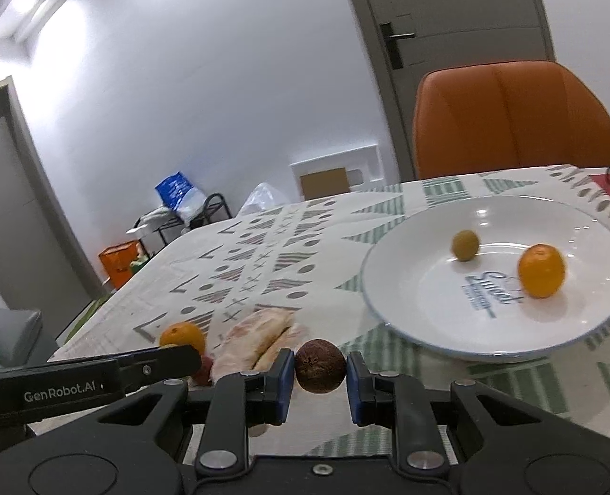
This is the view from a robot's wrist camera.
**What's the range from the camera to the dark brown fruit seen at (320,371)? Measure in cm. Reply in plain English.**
It's about 12.1 centimeters away.

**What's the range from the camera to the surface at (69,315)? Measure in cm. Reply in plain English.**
It's about 230.2 centimeters away.

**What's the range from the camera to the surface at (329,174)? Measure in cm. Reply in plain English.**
It's about 172.8 centimeters away.

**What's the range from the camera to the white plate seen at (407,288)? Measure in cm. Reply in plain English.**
It's about 27.0 centimeters away.

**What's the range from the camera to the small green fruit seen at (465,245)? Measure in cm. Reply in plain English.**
It's about 27.6 centimeters away.

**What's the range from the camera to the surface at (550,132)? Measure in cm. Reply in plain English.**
It's about 58.9 centimeters away.

